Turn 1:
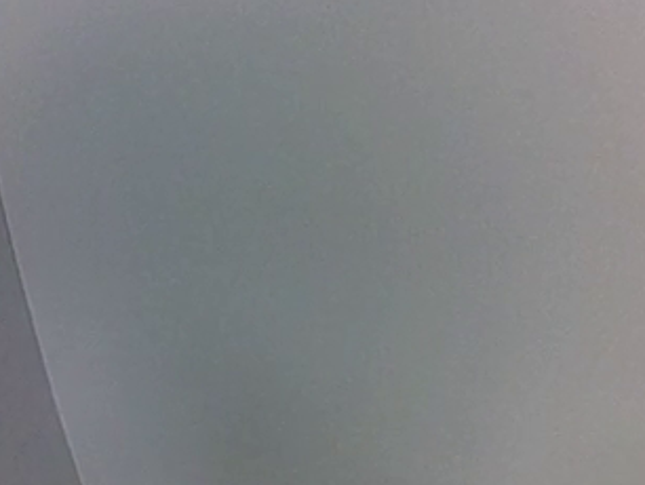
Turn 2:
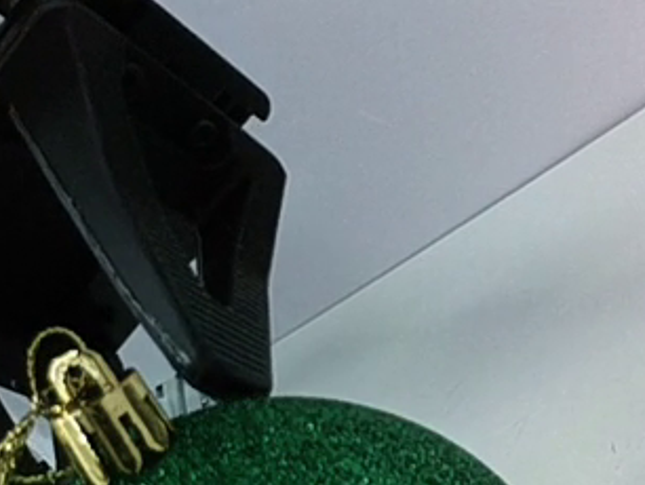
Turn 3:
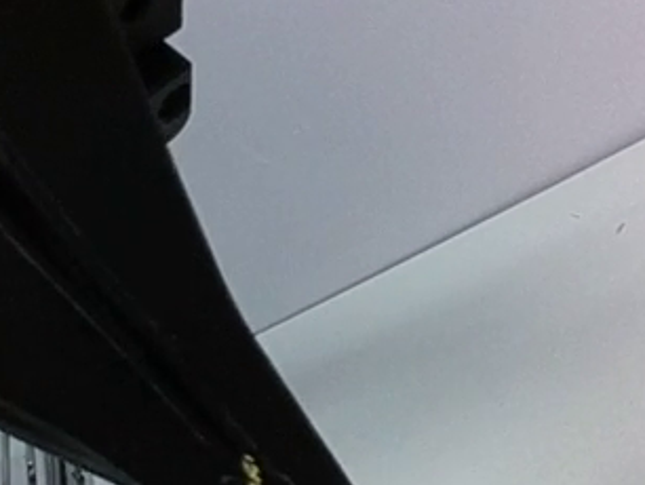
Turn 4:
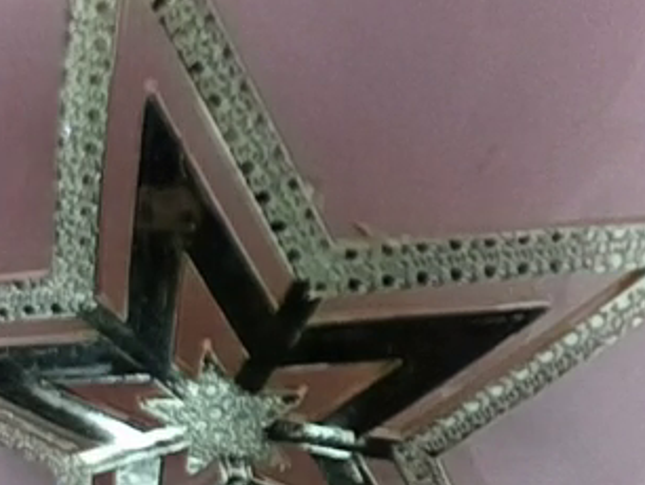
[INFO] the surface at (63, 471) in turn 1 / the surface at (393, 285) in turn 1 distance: 18 inches
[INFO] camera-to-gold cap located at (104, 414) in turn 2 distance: 3 inches
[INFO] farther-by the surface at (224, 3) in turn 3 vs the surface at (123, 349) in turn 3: 17 inches
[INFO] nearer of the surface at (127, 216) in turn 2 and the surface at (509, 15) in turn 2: the surface at (127, 216) in turn 2
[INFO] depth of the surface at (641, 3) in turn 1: 10 inches
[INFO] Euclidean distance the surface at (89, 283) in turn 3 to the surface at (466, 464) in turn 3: 18 inches
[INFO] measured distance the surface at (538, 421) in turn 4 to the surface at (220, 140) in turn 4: 2 inches
